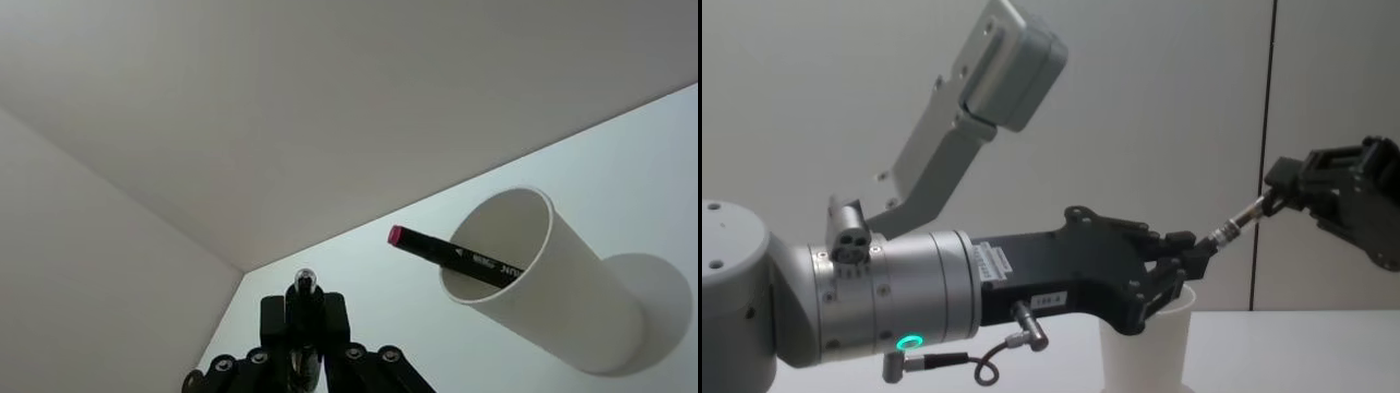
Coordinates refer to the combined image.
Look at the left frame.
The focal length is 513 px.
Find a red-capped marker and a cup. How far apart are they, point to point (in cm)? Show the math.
Red-capped marker: pixel (451, 252), depth ≈ 32.8 cm
Cup: pixel (545, 280), depth ≈ 28.4 cm
Difference across the image ≈ 3.9 cm
Depth difference = 32.8 − 28.4 = 4.4 cm
Total distance = √(difference across the image² + depth difference²) = √(3.9² + 4.4²) = 5.9 cm
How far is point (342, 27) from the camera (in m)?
0.519
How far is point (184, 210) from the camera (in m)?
0.964
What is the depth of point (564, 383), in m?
0.359
